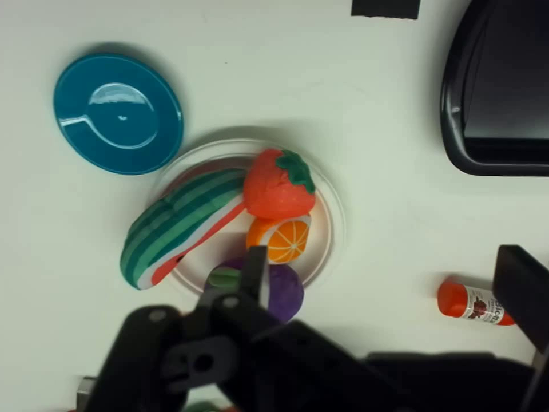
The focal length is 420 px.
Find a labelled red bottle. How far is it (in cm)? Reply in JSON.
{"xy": [477, 302], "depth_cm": 39.8}
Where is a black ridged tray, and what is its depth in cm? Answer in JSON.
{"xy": [548, 103], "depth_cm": 34.2}
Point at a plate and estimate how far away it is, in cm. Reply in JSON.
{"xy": [325, 229], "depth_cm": 38.5}
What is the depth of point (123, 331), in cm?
10.3
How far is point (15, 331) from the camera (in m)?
0.442
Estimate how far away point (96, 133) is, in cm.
34.2
